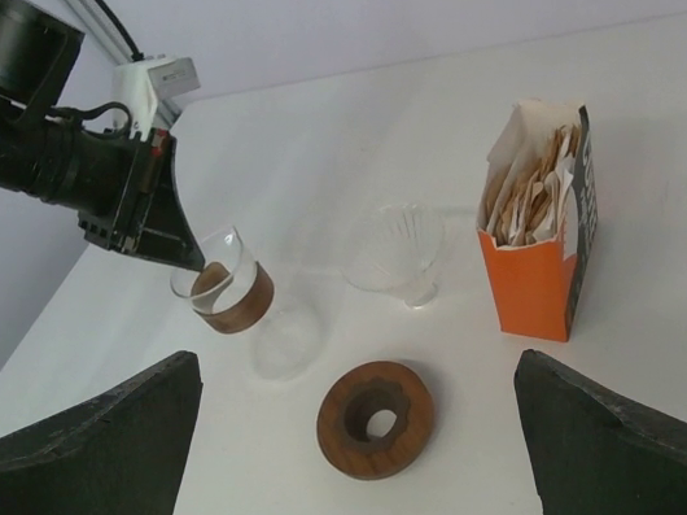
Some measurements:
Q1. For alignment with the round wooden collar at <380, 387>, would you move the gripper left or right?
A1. right

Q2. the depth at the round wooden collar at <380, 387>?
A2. 0.462 m

